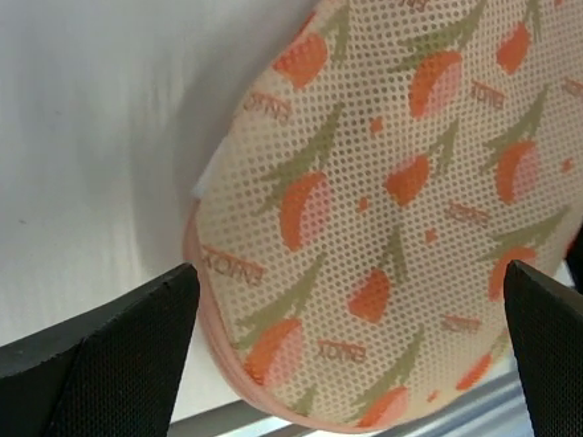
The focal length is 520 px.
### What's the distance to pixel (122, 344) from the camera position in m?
Around 0.106 meters

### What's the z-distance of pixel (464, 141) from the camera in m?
Around 0.207 meters

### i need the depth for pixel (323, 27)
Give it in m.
Around 0.172 meters

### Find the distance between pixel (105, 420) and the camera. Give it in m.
Around 0.100 meters

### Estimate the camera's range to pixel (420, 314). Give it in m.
Around 0.213 meters

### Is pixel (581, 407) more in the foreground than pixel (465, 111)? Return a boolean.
True

